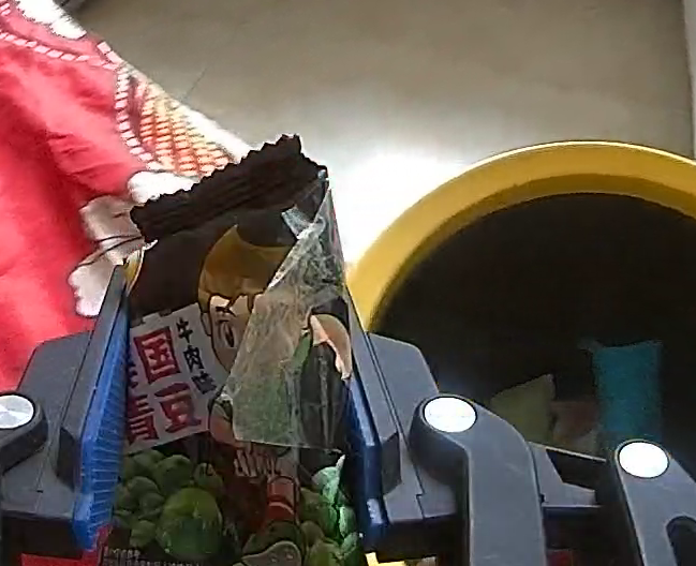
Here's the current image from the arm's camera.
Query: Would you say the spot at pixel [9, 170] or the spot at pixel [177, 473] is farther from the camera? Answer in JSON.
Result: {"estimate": "spot at pixel [9, 170]"}
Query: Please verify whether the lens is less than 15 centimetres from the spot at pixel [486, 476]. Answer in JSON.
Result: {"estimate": true}
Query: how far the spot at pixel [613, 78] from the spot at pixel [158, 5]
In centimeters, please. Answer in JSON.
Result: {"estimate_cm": 97.6}
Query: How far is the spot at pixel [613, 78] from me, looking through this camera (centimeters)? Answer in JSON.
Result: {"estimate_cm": 110.9}
